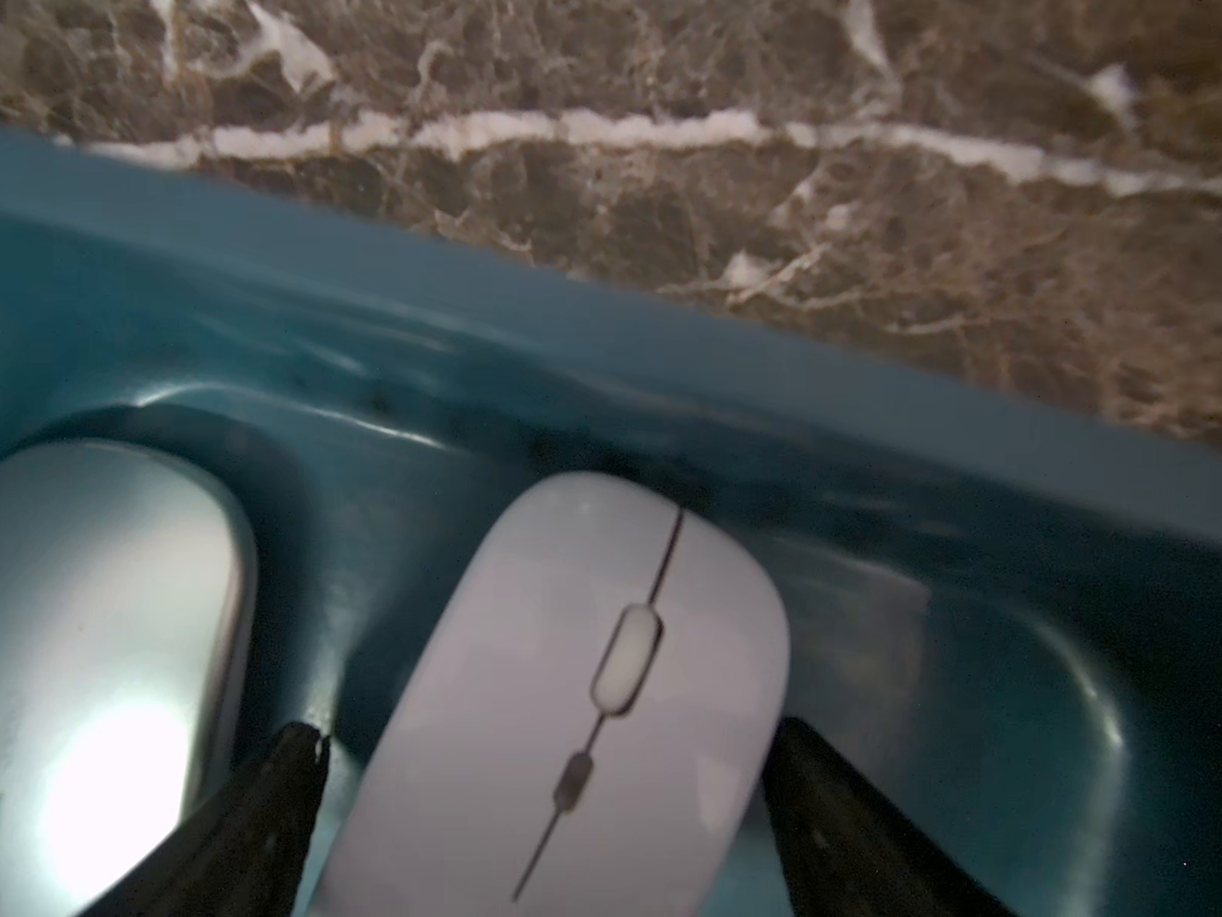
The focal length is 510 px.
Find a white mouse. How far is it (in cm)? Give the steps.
Position in the image: (570, 698)
Edge pixels: (412, 673), (741, 817)
Size in pixels = sqrt((741 - 412)**2 + (817 - 673)**2) = 359 px
True size ~ 5.2 cm
Depth = focal length * true size / size in pixels = 510 * 5.2 / 359 = 7.4 cm
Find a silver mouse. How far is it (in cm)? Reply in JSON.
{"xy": [63, 675], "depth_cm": 8.5}
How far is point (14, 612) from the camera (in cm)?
8.7
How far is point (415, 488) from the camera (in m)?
0.102
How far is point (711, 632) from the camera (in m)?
0.078
